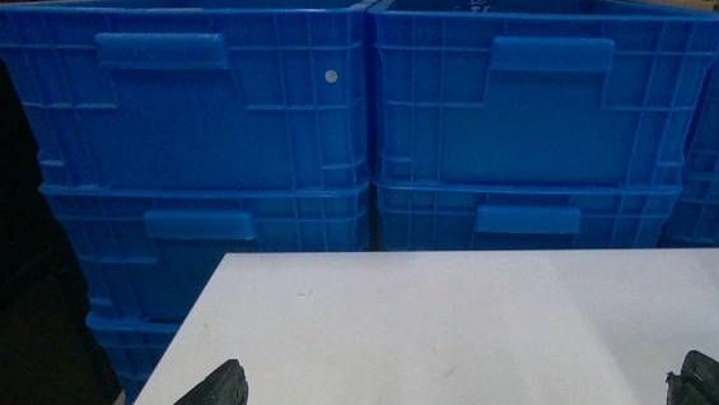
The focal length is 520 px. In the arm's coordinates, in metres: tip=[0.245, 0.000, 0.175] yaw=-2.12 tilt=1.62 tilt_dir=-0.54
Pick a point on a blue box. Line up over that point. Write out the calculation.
Blue box: pixel (561, 87)
Going straight down, the gripper lands: below the picture
Error right in the picture ~ 0.121 m
Error up in the picture ~ 0.409 m
Picture right, in the arm's axes = (cos(yaw), sin(yaw)) = (cos(-2.12), sin(-2.12)) = (-0.522, -0.853)
Picture up, in the arm's axes = (-sin(yaw), cos(yaw)) = (0.853, -0.522)
Move = error right * picture right + error up * picture up = 0.121 * (-0.522, -0.853) + 0.409 * (0.853, -0.522) = (0.286, -0.317) m
Target = tip + move = (0.245, 0.000) + (0.286, -0.317) = (0.531, -0.317) m
Length of the move = sqrt(0.286**2 + (-0.317)**2) = 0.427 m
Lined up to begin with (within 0.02 m)? 0.427 >= 0.02, so no
